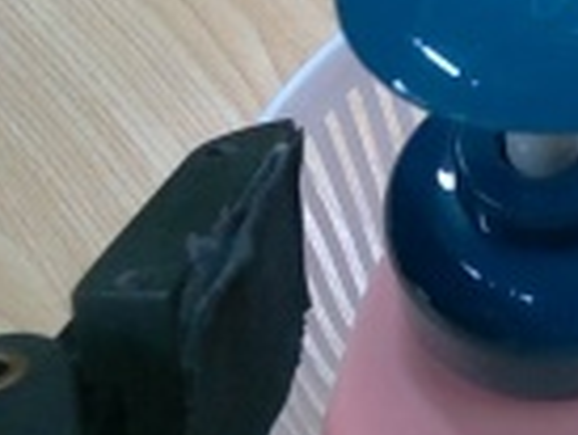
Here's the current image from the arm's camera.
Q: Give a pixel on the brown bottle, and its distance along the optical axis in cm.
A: I can't see the brown bottle here.
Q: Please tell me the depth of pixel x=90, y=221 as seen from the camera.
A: 28.4 centimetres
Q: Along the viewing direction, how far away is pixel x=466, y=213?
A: 10.0 centimetres
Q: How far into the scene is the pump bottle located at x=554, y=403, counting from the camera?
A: 11.1 centimetres
